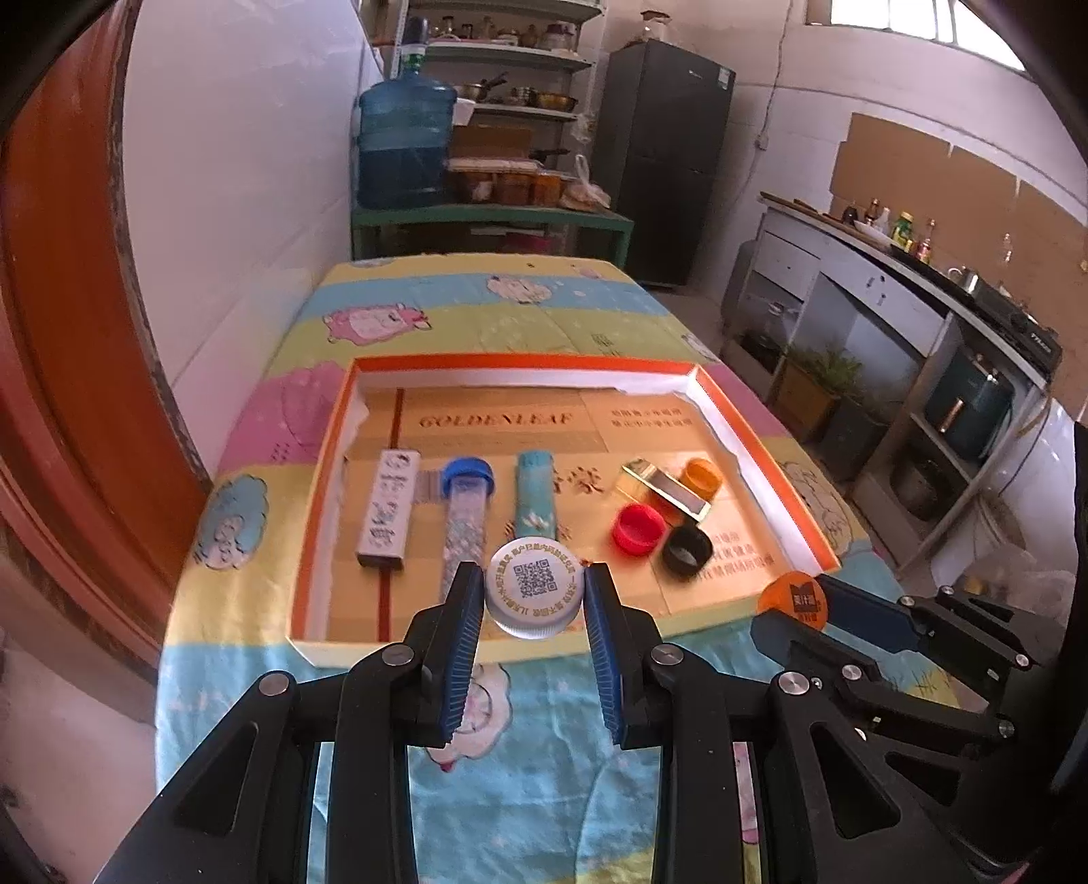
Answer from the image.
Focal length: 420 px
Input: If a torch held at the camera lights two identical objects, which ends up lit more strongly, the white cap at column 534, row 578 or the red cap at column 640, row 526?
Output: the white cap
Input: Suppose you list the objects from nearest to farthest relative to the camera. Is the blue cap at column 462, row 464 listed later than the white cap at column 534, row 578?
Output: yes
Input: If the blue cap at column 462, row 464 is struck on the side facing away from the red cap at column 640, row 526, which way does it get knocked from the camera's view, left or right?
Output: right
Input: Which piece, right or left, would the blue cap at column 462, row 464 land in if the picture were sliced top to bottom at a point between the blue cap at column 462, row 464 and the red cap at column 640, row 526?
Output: left
